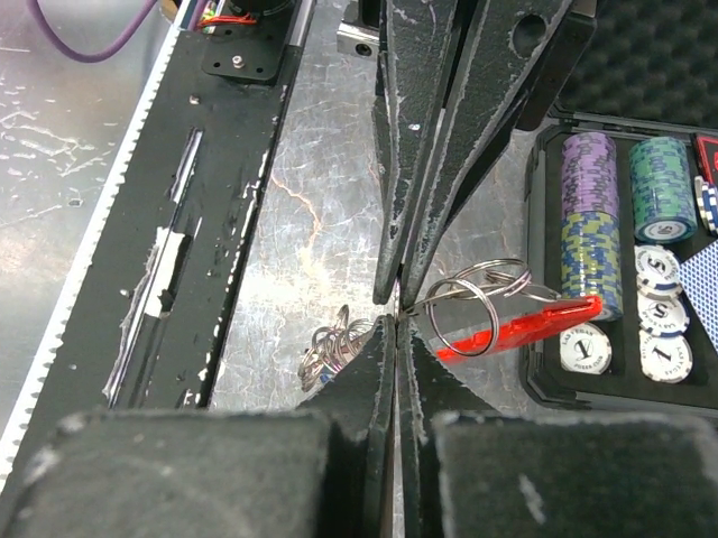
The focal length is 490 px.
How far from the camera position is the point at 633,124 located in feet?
1.162

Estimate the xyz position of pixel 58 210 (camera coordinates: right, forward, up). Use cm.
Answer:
(-24.5, 41.9, 4.8)

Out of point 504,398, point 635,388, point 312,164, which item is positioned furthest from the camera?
point 312,164

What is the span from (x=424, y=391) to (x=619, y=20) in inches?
15.38

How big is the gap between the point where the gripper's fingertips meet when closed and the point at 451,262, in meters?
0.242

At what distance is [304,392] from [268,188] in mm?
173

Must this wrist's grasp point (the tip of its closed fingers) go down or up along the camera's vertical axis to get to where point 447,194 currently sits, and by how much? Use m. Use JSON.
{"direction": "up", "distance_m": 0.037}

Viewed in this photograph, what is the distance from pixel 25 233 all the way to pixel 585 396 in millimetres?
438

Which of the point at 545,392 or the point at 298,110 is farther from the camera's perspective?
the point at 298,110

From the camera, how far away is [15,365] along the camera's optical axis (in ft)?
1.231

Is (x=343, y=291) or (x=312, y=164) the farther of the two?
(x=312, y=164)

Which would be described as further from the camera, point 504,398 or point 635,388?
point 504,398

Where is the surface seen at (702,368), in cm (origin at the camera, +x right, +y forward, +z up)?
(21.9, 28.8, -6.3)

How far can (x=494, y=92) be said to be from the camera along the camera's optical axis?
0.117 meters

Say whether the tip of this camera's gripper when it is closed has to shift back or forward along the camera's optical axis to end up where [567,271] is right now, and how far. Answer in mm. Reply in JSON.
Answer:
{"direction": "forward", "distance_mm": 162}

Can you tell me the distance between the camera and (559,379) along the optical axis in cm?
29.0

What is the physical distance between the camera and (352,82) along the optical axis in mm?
451

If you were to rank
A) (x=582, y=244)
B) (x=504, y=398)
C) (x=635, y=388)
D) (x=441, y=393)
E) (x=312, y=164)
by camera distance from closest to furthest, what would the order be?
(x=441, y=393)
(x=635, y=388)
(x=582, y=244)
(x=504, y=398)
(x=312, y=164)

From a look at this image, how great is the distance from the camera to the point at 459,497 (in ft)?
0.101

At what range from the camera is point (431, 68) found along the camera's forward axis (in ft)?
0.388

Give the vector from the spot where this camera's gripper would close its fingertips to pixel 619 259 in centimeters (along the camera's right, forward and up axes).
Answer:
(16.1, 15.7, 2.4)

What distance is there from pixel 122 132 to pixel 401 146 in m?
0.393

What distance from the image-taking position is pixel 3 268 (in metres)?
0.404

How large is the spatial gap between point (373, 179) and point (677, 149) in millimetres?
231

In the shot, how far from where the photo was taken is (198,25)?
0.485 metres

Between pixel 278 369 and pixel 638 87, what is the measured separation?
1.158 ft

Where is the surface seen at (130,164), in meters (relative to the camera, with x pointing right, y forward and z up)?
(-0.193, 0.430, 0.089)
